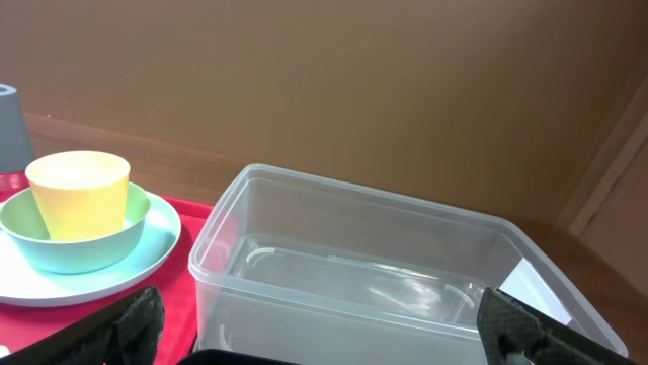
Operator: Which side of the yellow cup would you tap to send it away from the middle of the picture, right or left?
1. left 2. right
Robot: 2.
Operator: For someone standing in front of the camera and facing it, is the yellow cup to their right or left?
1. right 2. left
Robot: 1.
